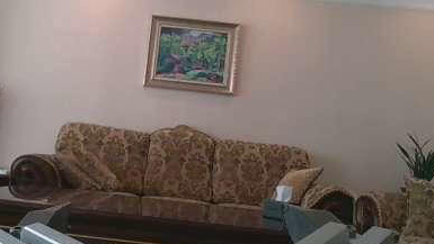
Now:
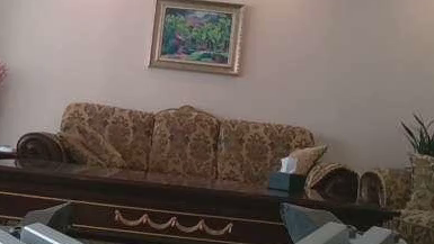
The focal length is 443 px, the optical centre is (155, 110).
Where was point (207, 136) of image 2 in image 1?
[203, 156]
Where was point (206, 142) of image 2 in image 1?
[202, 162]
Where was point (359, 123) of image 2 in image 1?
[354, 142]
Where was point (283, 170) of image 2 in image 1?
[278, 198]
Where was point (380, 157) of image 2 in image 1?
[375, 177]
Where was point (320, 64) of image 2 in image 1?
[315, 84]
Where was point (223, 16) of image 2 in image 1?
[219, 35]
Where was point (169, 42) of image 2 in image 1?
[164, 61]
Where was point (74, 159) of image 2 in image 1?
[69, 181]
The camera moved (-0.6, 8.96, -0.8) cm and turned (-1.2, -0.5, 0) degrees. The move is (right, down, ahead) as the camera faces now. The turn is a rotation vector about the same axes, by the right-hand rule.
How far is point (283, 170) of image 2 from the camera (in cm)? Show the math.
Match in image 1: (278, 198)
Lens distortion: small
With the camera's turn undone = (278, 198) rotated by (1.2, 0.5, 0) degrees = (282, 189)
Shift in y = 189 - 170 = 19 px
Pixels from centre = 189 - 110 = 79 px
Depth = (focal length * move down - pixels from centre * move ahead) / shift = (443 * 8.96 - 79 * (-0.8)) / 19 = (3969.28 - (-63.2)) / 19 = 4032.48 / 19 = 212.2 cm
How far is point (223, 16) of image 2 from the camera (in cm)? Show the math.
Match in image 1: (219, 35)
Lens distortion: small
With the camera's turn undone = (219, 35) rotated by (1.2, 0.5, 0) degrees = (223, 25)
Shift in y = 25 - 16 = 9 px, too small to triangulate
Depth: about 389.7 cm
